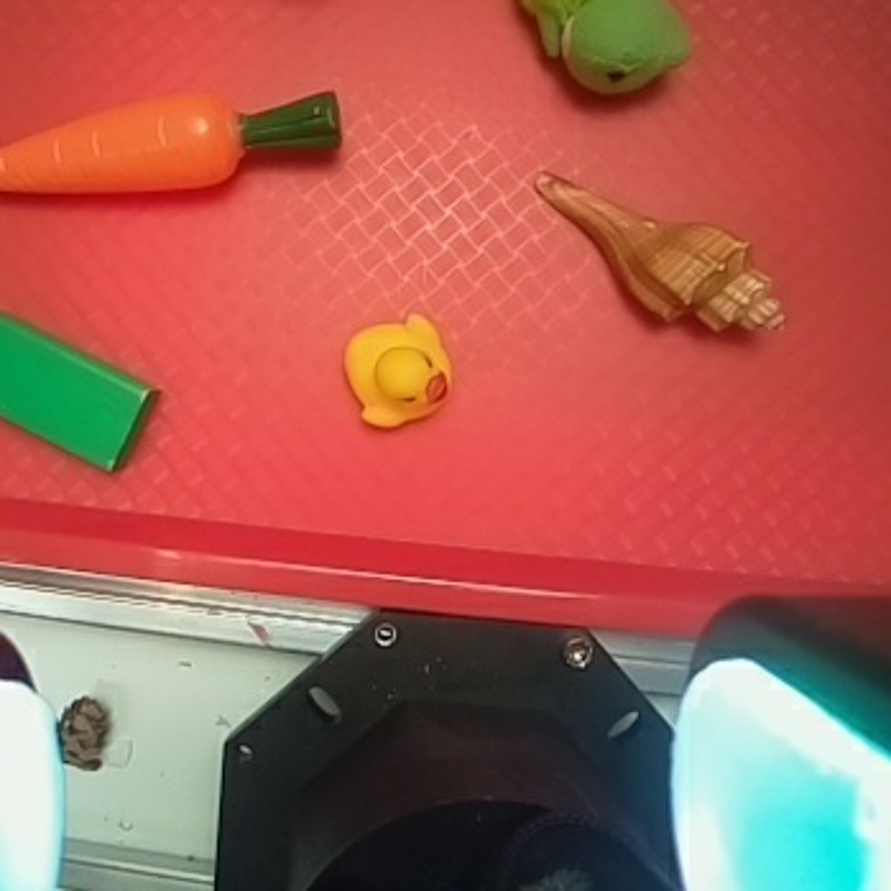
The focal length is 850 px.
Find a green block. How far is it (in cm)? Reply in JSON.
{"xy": [54, 391], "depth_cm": 27.0}
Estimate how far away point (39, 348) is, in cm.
27.0
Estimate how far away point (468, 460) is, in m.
0.275
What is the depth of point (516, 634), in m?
0.259
